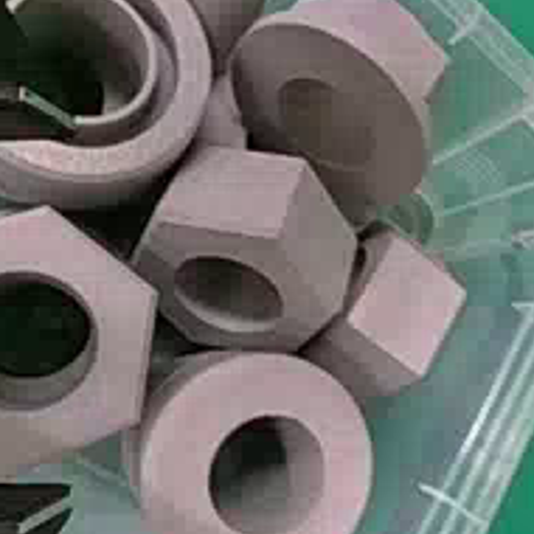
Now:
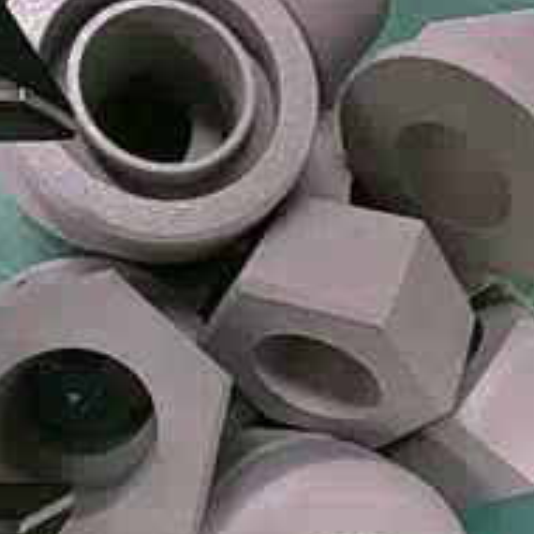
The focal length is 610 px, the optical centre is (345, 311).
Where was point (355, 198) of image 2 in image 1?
[250, 146]
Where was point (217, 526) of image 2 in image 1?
[155, 416]
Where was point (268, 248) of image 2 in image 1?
[180, 185]
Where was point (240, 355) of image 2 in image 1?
[163, 281]
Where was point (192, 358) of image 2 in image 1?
[122, 275]
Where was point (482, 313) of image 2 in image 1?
[366, 242]
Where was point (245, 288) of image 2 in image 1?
[162, 217]
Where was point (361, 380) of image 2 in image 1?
[265, 294]
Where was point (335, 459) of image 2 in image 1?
[248, 356]
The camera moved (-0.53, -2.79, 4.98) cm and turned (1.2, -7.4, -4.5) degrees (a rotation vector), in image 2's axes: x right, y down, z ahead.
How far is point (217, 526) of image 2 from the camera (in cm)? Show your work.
Same point in image 1: (155, 416)
Lens distortion: small
With the camera's turn undone = (155, 416) rotated by (-1.2, 7.4, 4.5) degrees = (230, 414)
Disparity in y = 414 - 526 = -112 px
Pixels from centre = 414 - 311 = 103 px
Depth = (focal length · move down - pixels from centre · move ahead) / disparity = (610 · (-2.79) - 103 · 4.98) / (-112) = (-1701.9 - 512.94) / (-112) = -2214.84 / (-112) = 19.8 cm
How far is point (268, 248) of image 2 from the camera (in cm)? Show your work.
Same point in image 1: (180, 185)
Lens distortion: small
With the camera's turn undone = (180, 185) rotated by (-1.2, 7.4, 4.5) degrees = (272, 192)
Disparity in y = 192 - 248 = -56 px
Pixels from centre = 192 - 311 = -119 px
Depth = (focal length · move down - pixels from centre · move ahead) / disparity = (610 · (-2.79) - (-119) · 4.98) / (-56) = (-1701.9 - (-592.62)) / (-56) = -1109.28 / (-56) = 19.8 cm
